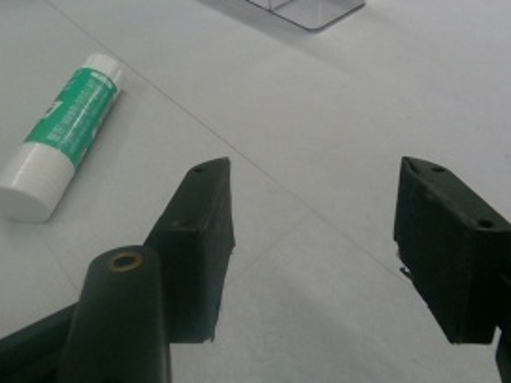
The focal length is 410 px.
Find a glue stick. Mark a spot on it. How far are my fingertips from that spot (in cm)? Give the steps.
Where the fingertips would meet: pixel (310, 191), depth ~ 11.2 cm
Glue stick: pixel (25, 193), depth ~ 16.5 cm
Ahead = object depth - fingertip depth = 16.5 - 11.2 = 5.3 cm
Right of the fingertips ~ -11.1 cm
Down from the fingertips ~ 0.4 cm
Distance = sqrt(ahead**2 + right**2 + down**2) = sqrt(5.3**2 + (-11.1)**2 + 0.4**2) = 12.3 cm
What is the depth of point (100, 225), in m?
0.179
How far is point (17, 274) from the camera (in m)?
0.165
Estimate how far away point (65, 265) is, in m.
0.167
